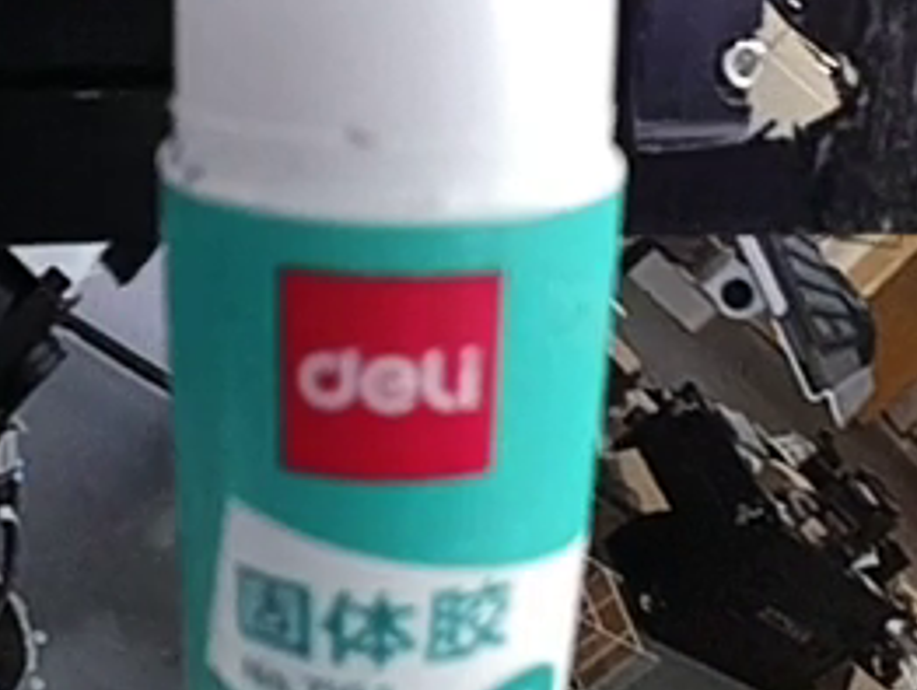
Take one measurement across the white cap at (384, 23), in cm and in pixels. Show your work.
Actual size ≈ 2.0 cm
Opposite edges: (178, 26), (612, 21)
Size in pixels = √((612 − 178)² + (26 − 21)²) = 434 px
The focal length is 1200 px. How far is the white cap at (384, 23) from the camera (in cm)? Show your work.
Distance = focal length × actual size / size in pixels = 1200 × 2.0 / 434 = 5.5 cm
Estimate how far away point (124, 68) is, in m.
0.153
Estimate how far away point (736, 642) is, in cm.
335.4
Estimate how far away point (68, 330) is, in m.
0.803
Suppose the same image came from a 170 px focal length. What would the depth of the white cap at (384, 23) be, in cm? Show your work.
Distance = focal length × actual size / size in pixels = 170 × 2.0 / 434 = 0.8 cm
